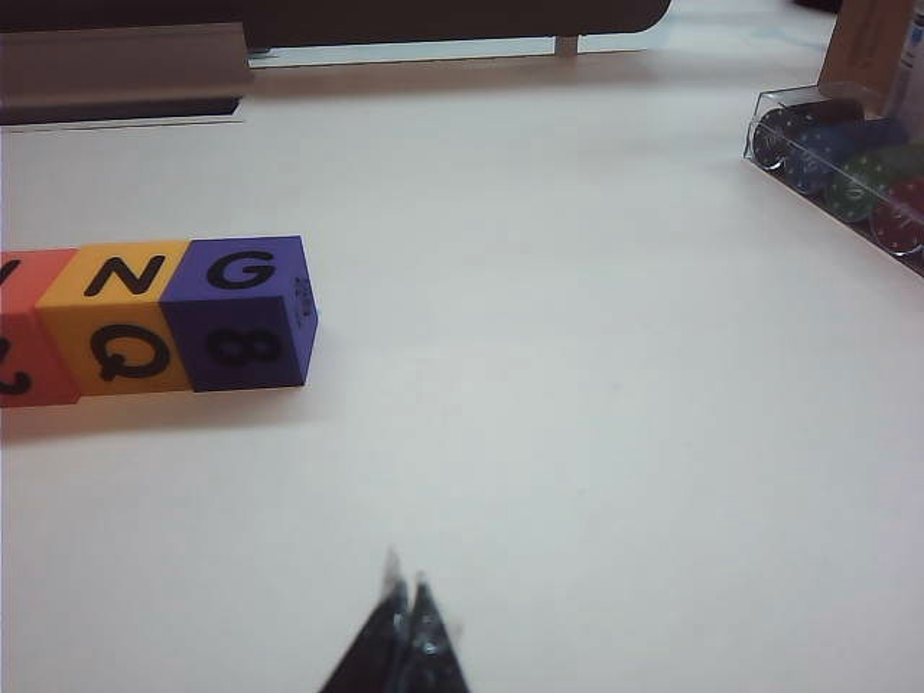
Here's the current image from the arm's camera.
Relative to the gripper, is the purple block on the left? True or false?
true

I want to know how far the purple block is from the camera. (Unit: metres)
0.270 m

